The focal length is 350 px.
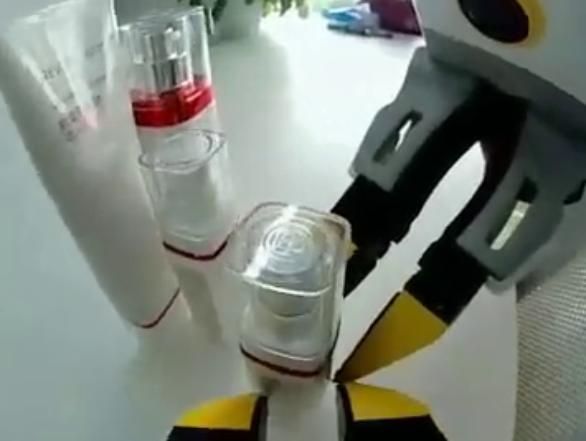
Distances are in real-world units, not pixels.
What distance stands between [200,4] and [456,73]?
85.6 centimetres

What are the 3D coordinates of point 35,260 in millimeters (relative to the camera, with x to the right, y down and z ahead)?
(-223, 33, 241)

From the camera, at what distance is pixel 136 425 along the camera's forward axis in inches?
5.96

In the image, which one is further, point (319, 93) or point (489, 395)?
point (319, 93)

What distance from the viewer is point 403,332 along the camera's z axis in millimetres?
111

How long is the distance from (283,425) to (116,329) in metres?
0.121

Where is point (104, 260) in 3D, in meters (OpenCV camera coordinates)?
(-0.078, 0.016, 0.130)

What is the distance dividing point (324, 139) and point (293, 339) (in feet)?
1.010

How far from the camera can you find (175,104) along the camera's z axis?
143mm

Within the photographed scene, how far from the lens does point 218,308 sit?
16.1 cm

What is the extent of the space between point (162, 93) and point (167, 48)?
0.020 m

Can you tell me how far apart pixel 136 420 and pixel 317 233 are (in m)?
0.151

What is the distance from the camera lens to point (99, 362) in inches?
7.02

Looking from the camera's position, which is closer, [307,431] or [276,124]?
[307,431]

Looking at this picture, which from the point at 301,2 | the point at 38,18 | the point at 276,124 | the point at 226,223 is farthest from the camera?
the point at 301,2

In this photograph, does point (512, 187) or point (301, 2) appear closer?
point (512, 187)

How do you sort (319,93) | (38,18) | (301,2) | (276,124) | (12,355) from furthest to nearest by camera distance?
(301,2) > (319,93) > (276,124) > (12,355) > (38,18)

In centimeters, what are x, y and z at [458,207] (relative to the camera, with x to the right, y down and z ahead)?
(14.6, -1.2, 28.6)

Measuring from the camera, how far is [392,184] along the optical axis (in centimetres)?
12.8

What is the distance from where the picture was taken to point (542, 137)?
0.319 feet

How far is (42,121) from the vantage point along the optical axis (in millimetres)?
87

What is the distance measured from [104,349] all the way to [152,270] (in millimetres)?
88

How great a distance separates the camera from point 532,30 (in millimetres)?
67
